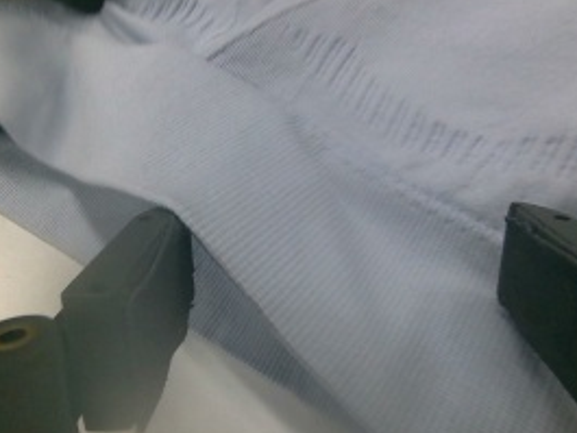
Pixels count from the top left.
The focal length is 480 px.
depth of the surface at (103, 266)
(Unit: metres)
Roughly 0.074 metres.
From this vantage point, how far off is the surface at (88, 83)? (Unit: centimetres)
The camera is 16.9 centimetres from the surface at (88, 83).
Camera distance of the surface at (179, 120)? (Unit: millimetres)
It's 138 millimetres away.
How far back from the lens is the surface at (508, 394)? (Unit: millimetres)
It's about 87 millimetres away.
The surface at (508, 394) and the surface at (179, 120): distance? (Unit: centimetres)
It's about 10.8 centimetres.
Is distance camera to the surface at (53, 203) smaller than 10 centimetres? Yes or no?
no
